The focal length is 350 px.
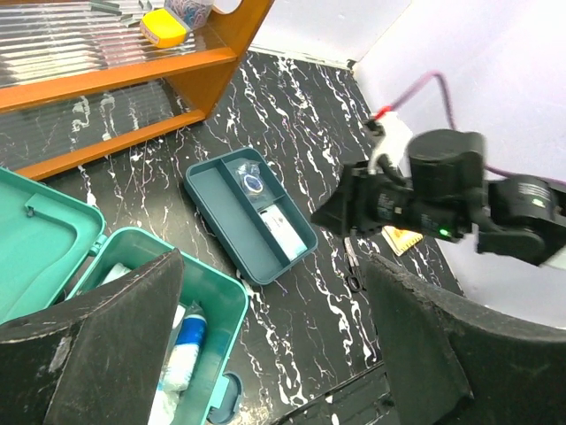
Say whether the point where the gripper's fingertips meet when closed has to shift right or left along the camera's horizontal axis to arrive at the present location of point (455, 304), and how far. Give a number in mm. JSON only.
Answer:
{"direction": "right", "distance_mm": 48}

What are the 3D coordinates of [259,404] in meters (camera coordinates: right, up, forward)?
(-0.022, -0.249, 0.454)

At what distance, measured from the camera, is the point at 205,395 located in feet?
1.066

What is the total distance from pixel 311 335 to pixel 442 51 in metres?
0.729

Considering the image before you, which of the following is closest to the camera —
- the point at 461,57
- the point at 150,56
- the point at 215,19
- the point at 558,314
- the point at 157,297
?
the point at 157,297

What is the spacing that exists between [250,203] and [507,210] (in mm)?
353

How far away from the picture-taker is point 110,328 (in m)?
0.087

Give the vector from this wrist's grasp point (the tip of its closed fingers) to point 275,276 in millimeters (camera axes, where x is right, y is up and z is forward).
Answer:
(0, -74, 372)

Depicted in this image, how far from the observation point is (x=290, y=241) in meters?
0.593

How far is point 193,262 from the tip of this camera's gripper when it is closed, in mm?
236

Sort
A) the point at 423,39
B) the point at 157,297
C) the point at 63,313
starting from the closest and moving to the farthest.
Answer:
the point at 63,313 < the point at 157,297 < the point at 423,39

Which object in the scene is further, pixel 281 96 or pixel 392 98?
pixel 392 98

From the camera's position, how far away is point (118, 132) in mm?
523

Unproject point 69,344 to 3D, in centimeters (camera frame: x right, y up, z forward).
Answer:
(-4.2, -2.6, 7.0)

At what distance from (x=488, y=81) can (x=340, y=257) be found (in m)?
0.517

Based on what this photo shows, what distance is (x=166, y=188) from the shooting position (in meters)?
0.524

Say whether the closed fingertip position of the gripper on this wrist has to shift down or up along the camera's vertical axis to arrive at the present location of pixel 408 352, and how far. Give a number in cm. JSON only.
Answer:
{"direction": "down", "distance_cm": 2.1}

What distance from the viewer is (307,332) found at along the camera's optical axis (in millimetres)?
538

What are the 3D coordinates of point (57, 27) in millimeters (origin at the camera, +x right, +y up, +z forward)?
(-212, 181, 331)

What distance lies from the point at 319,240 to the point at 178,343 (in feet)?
1.055

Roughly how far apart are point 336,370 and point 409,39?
0.817 m

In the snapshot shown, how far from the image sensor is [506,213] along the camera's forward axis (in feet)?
1.072

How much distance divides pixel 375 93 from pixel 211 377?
889mm

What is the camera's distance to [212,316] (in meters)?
0.426

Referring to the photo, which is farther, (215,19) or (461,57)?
(461,57)

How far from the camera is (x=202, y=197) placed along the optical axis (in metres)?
0.548
